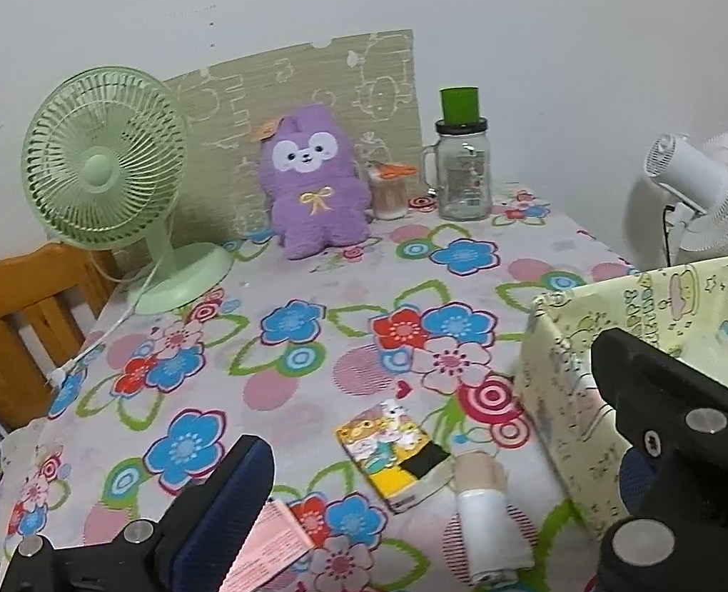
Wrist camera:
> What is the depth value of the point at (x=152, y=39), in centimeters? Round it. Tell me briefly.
Its depth is about 53 cm.
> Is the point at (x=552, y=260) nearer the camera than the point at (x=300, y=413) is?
nope
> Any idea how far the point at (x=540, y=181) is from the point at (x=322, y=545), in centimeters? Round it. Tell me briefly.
Looks like 72 cm.
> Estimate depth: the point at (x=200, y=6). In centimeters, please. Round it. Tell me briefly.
It's about 52 cm away.
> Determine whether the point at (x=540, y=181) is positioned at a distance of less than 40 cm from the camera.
nope
